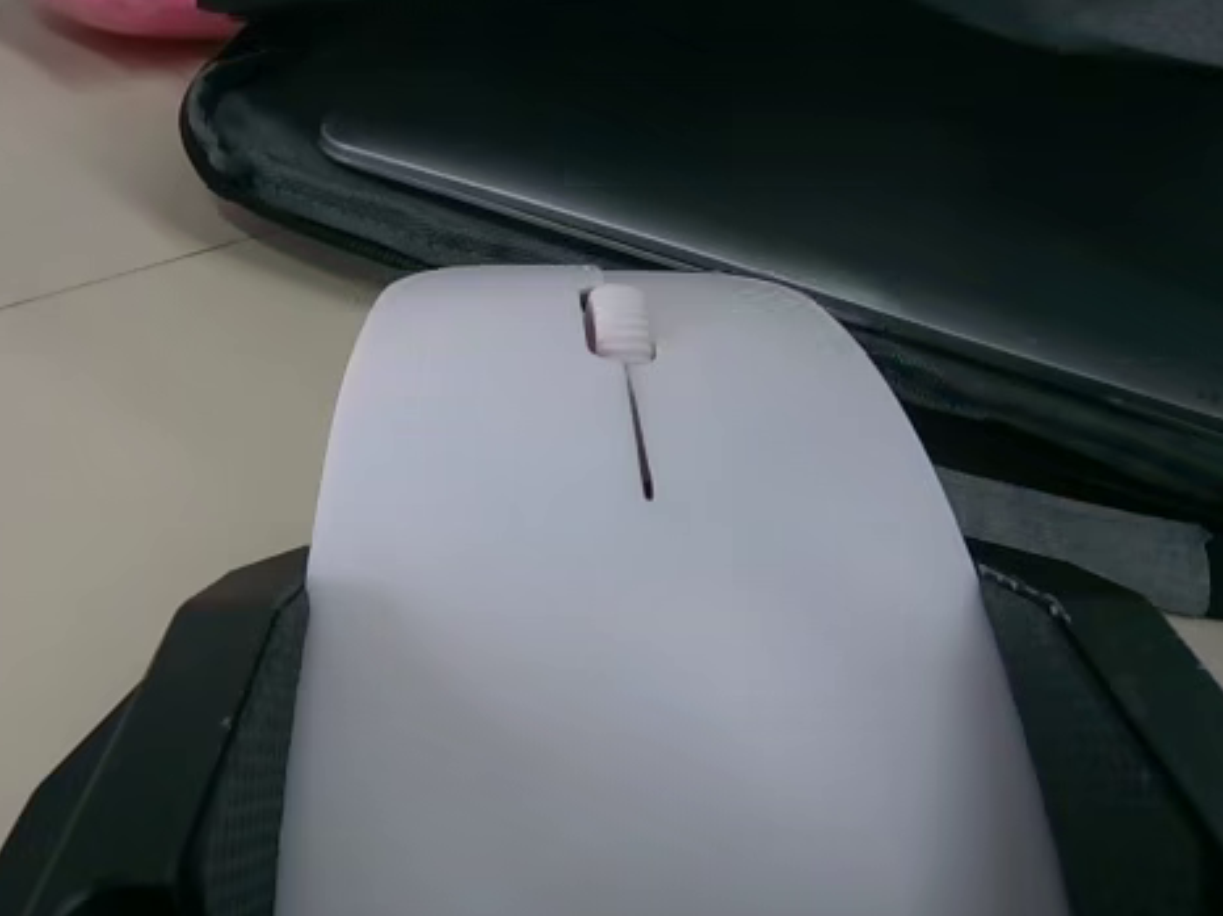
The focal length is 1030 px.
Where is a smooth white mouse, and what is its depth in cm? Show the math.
Pixel: (665, 822)
Endpoints: (300, 688), (1006, 688)
Size in pixels = 1006 - 300 = 706 px
Actual size ≈ 5.4 cm
Depth = focal length * actual size / size in pixels = 1030 * 5.4 / 706 = 7.9 cm
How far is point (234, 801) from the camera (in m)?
0.065
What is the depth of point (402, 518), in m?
0.089
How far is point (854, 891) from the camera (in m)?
0.070
